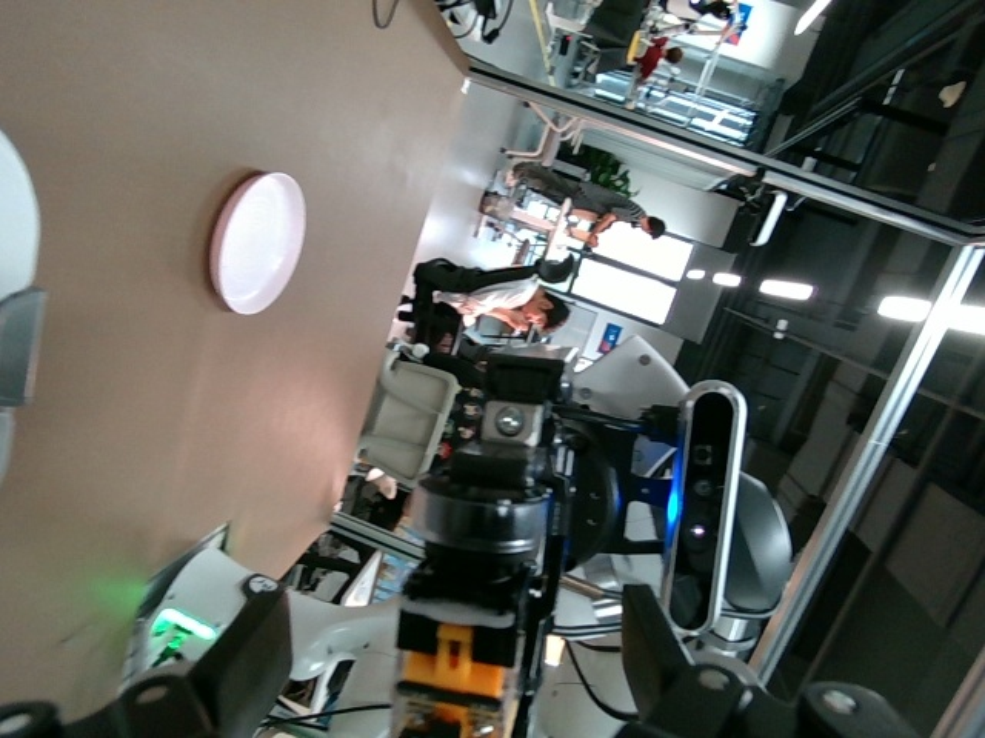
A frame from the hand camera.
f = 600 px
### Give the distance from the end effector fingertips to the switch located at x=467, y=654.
About 23 millimeters

